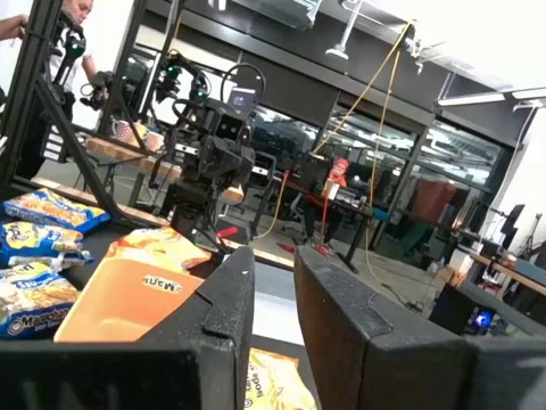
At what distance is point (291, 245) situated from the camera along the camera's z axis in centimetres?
448.3

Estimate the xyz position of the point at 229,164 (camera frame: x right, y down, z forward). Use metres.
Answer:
(-0.065, -0.059, 0.542)

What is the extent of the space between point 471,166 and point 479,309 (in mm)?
2154

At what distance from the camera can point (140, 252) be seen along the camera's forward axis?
57.1 centimetres

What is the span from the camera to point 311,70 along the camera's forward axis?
173.91 inches

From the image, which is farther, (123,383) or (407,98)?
(407,98)

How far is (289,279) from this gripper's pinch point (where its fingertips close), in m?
0.54

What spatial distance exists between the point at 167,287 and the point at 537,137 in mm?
5600

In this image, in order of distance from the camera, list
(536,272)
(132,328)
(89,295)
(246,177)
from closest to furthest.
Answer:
(89,295), (132,328), (246,177), (536,272)

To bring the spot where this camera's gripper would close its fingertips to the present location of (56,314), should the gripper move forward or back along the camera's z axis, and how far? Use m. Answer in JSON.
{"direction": "forward", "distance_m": 0.252}

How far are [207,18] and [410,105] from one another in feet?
8.61

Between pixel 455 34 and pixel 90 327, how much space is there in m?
4.38

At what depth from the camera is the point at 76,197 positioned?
2.382 feet

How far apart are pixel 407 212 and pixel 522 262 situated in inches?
64.15

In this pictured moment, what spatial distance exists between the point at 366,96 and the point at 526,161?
7.104 feet

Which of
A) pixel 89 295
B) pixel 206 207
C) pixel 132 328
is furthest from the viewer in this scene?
pixel 206 207

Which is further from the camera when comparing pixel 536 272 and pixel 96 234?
pixel 536 272

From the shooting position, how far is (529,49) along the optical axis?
3467mm

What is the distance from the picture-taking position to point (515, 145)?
4.87m

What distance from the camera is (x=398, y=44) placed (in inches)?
173.44

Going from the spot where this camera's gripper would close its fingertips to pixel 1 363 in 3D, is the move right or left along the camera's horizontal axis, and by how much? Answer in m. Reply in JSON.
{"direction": "left", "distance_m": 0.028}

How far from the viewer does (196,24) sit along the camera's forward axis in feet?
13.87

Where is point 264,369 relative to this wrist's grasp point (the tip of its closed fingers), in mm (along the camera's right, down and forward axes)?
(-12, 157, 287)

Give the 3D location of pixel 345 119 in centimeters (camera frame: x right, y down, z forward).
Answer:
(86.2, -103.9, 456.6)

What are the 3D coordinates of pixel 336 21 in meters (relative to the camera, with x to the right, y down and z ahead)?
(0.723, -2.129, 4.346)

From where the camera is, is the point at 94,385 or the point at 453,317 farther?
the point at 453,317

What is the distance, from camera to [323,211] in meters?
4.66
